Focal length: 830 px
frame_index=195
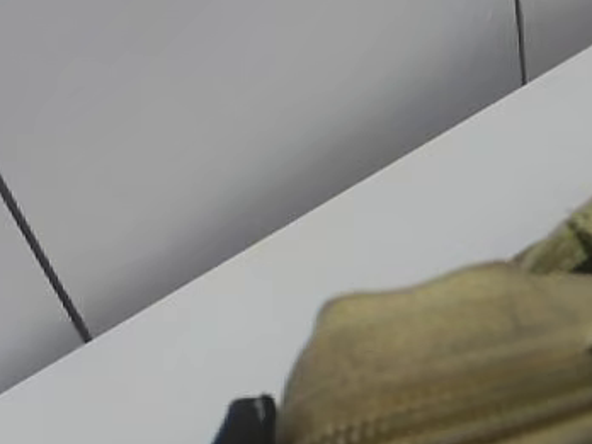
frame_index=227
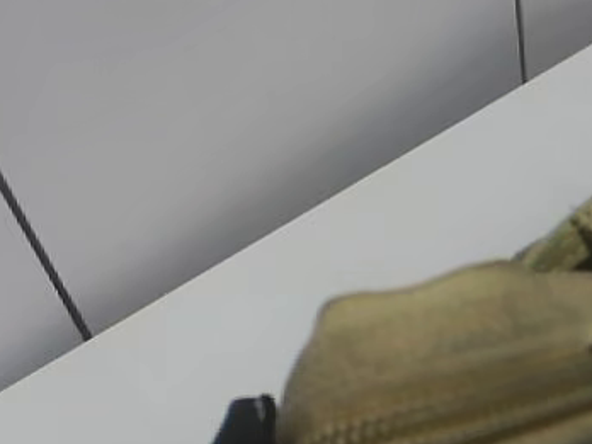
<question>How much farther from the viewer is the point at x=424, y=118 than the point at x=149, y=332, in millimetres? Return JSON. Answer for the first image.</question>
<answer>{"estimate_mm": 151}</answer>
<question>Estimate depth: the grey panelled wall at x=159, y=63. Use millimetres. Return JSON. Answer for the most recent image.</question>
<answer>{"estimate_mm": 474}</answer>
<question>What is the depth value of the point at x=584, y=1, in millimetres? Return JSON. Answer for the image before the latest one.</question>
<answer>{"estimate_mm": 663}</answer>
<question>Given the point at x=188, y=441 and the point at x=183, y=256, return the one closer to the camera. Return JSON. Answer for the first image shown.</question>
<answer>{"estimate": "point at x=188, y=441"}</answer>
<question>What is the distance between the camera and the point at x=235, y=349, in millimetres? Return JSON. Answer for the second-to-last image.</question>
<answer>{"estimate_mm": 440}</answer>
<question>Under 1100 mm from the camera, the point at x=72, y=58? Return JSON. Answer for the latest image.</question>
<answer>{"estimate": true}</answer>
